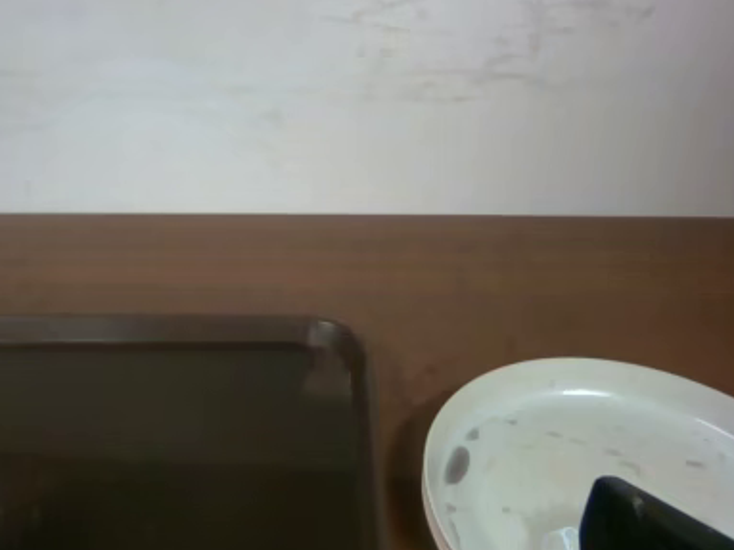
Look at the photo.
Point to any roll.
Not in frame
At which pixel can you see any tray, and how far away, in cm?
(79, 435), 33.6cm
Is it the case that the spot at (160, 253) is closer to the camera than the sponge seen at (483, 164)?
Not in the image
